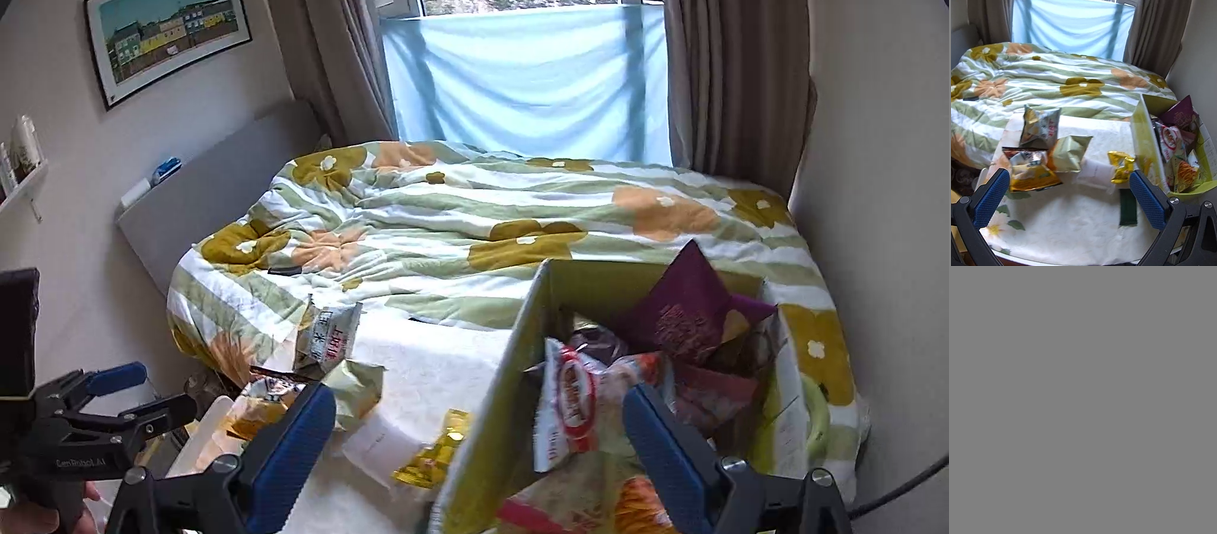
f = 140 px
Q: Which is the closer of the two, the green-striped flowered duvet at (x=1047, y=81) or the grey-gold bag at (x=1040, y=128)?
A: grey-gold bag
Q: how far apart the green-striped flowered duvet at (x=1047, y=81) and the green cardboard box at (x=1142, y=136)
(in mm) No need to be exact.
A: 734
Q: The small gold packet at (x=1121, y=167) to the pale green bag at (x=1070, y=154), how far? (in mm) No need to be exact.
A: 127
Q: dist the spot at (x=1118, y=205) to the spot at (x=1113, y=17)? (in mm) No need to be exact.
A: 1570
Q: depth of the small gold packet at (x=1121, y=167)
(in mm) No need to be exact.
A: 328
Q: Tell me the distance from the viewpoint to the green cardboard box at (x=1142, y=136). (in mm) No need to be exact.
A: 372
